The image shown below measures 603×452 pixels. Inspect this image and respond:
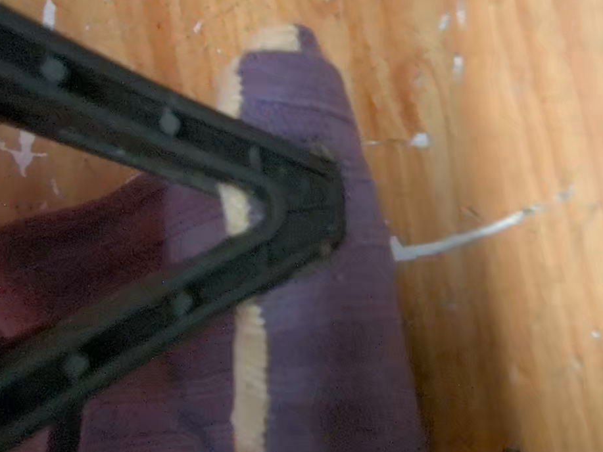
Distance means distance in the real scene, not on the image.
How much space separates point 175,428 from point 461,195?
0.305 feet

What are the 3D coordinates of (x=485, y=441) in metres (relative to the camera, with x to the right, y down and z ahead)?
(0.041, 0.045, 0.092)

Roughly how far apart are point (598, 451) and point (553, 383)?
0.015 meters

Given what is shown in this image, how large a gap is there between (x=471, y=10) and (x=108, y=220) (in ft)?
0.346

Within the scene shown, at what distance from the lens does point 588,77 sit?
2.90 inches

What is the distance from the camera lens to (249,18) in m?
0.114

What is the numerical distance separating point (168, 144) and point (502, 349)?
74mm

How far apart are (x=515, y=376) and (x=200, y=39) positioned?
0.110 meters

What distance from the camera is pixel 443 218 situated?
9.2 cm

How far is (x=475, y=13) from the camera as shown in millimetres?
84

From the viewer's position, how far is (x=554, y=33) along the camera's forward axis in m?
0.076

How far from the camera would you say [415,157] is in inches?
3.69

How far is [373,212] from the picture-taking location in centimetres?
9.1

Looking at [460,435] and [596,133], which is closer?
[596,133]

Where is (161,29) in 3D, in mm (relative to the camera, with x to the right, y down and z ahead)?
(-37, -51, 130)

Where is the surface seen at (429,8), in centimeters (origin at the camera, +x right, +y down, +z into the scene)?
(2.7, -4.2, 8.9)

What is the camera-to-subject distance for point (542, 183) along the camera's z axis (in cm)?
8.0

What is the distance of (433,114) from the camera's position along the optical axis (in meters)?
0.091

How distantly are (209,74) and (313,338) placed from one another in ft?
0.238

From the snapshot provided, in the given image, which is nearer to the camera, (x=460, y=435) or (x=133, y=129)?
(x=133, y=129)
